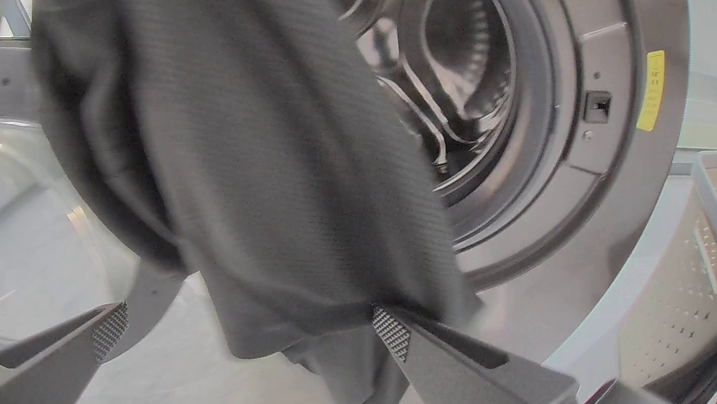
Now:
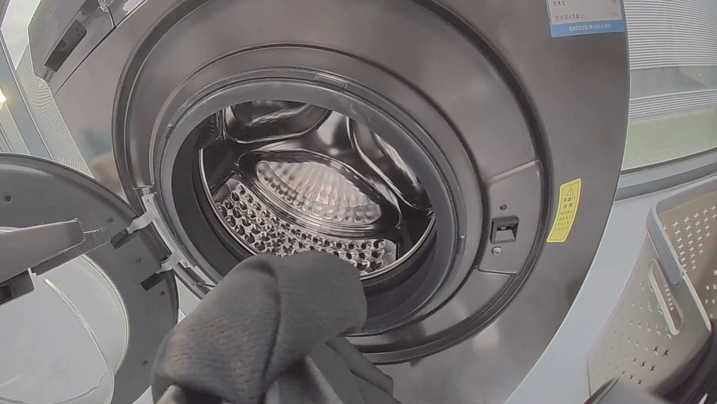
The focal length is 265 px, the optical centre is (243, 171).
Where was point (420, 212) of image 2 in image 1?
[463, 146]
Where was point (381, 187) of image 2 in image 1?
[424, 116]
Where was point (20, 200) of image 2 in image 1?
[22, 78]
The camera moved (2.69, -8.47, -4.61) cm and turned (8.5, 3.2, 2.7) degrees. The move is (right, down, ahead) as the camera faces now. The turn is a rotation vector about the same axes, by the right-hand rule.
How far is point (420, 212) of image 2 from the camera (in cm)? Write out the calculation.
Match in image 1: (463, 146)
Lens distortion: too large to triangulate
Estimated depth ~ 45.8 cm
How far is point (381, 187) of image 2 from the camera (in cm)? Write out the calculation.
Match in image 1: (424, 116)
Lens distortion: too large to triangulate
Estimated depth ~ 47.9 cm
